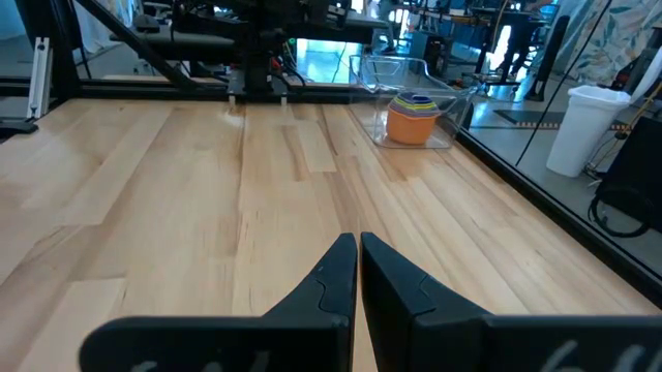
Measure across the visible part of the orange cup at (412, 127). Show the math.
Physical size ≈ 7.7 cm
Endpoints: (387, 125), (432, 130)
Size in pixels = √((432 - 387)² + (130 - 125)²) = 45 px
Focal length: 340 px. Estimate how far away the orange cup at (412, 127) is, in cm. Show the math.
Depth = focal length × physical size / size in pixels = 340 × 7.7 / 45 = 58.2 cm
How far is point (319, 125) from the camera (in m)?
0.639
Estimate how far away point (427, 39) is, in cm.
503.5
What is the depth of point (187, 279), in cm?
29.7
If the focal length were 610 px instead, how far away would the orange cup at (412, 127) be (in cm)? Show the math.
Depth = focal length × physical size / size in pixels = 610 × 7.7 / 45 = 104.4 cm
